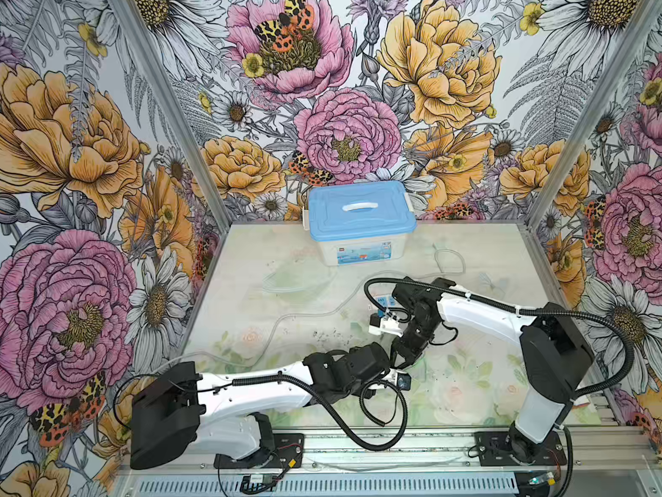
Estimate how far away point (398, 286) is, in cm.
74.7
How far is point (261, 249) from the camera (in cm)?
116.7
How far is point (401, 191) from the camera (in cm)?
108.7
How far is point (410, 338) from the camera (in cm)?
73.8
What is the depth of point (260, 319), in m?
0.980
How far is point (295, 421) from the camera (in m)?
0.799
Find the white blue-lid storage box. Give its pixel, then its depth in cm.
(351, 223), 99.9 cm
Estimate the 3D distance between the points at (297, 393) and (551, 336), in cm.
43.0
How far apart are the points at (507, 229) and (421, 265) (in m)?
0.385
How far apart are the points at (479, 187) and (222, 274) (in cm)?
95.7
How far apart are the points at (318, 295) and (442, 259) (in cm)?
44.8
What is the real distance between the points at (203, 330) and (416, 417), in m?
0.654
